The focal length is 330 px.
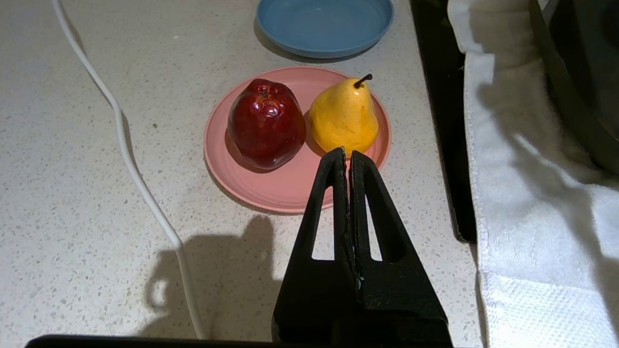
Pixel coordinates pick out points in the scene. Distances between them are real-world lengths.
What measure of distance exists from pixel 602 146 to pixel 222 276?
350mm

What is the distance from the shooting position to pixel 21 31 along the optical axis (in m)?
0.433

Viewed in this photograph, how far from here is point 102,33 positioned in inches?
17.09

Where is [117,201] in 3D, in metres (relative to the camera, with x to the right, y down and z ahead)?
(-0.175, 0.025, 0.298)

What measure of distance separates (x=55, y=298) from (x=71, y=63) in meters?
0.292

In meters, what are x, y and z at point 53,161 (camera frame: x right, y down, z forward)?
(-0.253, -0.013, 0.321)

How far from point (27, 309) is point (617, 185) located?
1.717 ft

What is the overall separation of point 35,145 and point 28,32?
0.686 feet

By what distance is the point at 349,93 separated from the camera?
269mm

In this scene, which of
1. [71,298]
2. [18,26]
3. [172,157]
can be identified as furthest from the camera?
[18,26]

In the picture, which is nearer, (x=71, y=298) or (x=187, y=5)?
(x=71, y=298)

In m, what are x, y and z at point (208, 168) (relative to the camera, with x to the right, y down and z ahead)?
(-0.099, -0.005, 0.319)

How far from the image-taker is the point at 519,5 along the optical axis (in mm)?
451

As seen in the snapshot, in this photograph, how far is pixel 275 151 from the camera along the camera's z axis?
0.277 meters

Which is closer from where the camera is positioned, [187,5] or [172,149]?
[172,149]

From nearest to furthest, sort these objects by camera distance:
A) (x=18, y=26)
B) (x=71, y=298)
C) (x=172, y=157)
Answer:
(x=71, y=298) → (x=172, y=157) → (x=18, y=26)

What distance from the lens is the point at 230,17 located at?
460mm

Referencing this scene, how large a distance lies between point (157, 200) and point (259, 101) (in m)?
0.134

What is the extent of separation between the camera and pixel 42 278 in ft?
0.855

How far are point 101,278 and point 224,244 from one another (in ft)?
0.329

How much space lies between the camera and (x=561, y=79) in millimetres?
314

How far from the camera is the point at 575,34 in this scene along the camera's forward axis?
0.960ft
